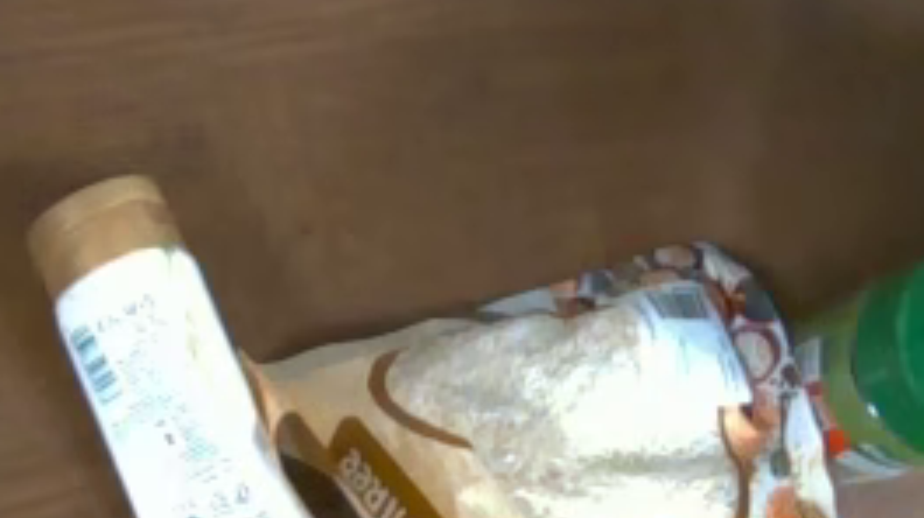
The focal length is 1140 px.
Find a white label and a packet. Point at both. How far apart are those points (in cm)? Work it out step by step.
White label: pixel (673, 306), depth ≈ 40.5 cm
Packet: pixel (565, 442), depth ≈ 38.5 cm
Difference across the image ≈ 6.4 cm
Depth difference = 40.5 − 38.5 = 2.0 cm
Total distance = √(difference across the image² + depth difference²) = √(6.4² + 2.0²) = 6.7 cm
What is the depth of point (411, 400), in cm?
37.6
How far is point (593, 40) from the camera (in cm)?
45.7
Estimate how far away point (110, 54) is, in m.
0.426
